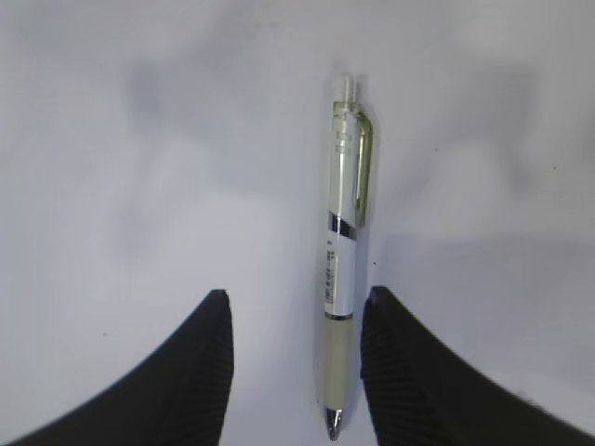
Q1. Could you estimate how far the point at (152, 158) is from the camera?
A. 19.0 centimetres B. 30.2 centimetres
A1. A

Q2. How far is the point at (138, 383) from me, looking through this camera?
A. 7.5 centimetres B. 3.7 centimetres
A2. A

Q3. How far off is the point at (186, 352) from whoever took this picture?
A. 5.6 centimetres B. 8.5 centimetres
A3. B

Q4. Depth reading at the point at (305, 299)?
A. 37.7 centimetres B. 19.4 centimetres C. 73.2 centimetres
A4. B

